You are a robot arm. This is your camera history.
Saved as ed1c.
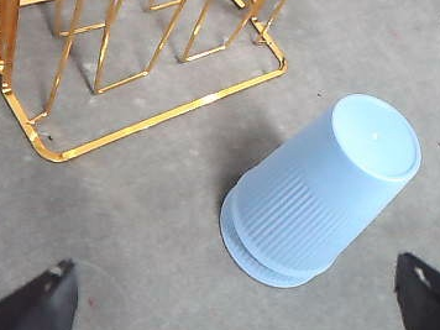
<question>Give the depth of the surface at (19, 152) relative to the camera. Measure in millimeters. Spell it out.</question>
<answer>Three hundred sixty millimetres</answer>
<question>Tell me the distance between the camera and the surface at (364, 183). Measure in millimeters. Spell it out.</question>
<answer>Two hundred eighty-six millimetres</answer>
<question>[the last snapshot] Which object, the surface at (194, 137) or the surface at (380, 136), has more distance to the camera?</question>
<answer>The surface at (194, 137)</answer>
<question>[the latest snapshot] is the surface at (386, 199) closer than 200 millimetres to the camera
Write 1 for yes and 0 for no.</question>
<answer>0</answer>
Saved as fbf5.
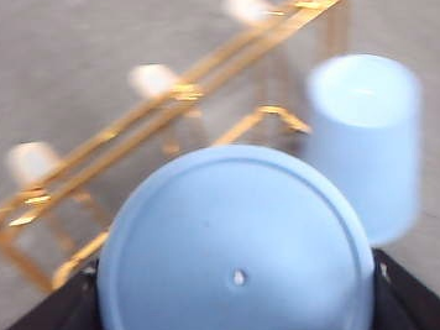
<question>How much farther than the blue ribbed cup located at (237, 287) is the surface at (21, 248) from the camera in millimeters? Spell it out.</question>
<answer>Three hundred forty-three millimetres</answer>
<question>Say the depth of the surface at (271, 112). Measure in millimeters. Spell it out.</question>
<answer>Four hundred ninety-one millimetres</answer>
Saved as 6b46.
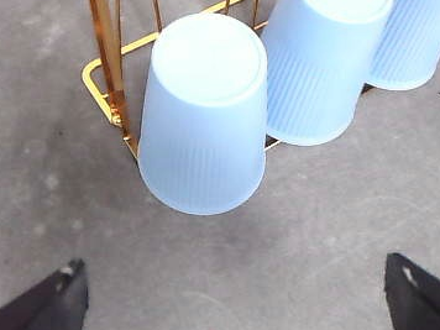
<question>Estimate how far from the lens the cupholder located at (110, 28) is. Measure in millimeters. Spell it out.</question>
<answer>Three hundred four millimetres</answer>
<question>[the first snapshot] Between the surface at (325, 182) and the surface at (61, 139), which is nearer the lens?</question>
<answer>The surface at (325, 182)</answer>
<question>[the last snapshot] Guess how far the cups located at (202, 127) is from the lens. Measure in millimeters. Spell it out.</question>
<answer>Two hundred fifty-three millimetres</answer>
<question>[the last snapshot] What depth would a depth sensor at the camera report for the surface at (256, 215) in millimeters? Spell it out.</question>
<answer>Four hundred three millimetres</answer>
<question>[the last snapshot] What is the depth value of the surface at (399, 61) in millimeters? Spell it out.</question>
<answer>Three hundred seventy-five millimetres</answer>
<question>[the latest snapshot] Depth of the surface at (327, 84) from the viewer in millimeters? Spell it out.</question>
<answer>Three hundred millimetres</answer>
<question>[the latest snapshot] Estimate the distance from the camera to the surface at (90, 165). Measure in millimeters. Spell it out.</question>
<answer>Four hundred seven millimetres</answer>
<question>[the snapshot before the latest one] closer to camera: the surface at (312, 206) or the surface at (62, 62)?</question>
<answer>The surface at (312, 206)</answer>
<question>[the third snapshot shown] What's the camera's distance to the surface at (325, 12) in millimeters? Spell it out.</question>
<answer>Two hundred sixty-eight millimetres</answer>
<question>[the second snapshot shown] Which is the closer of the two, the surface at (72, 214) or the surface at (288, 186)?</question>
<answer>The surface at (288, 186)</answer>
